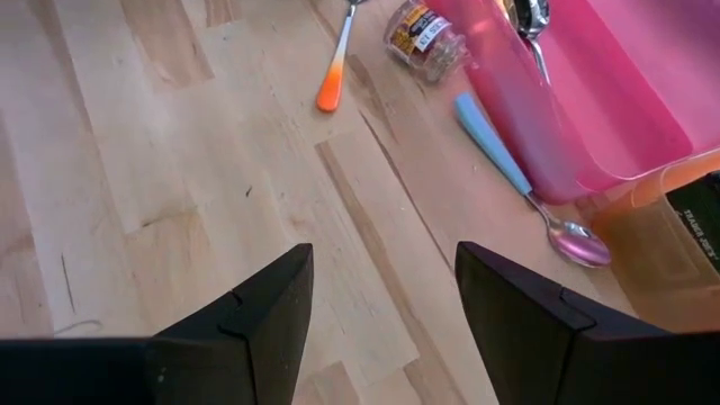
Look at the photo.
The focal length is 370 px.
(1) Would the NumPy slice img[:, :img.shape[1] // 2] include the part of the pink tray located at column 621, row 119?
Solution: no
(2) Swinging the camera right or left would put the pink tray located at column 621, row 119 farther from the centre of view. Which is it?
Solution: left
